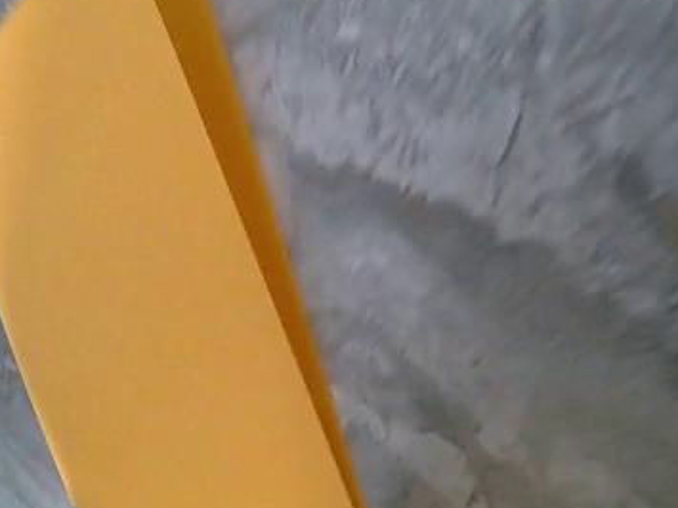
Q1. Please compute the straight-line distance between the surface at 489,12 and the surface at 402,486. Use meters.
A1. 0.053 m

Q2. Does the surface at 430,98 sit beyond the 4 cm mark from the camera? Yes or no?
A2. Yes

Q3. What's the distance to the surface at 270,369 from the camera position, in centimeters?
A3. 9.9 cm

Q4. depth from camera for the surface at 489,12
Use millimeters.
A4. 66 mm

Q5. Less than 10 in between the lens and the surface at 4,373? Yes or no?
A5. Yes

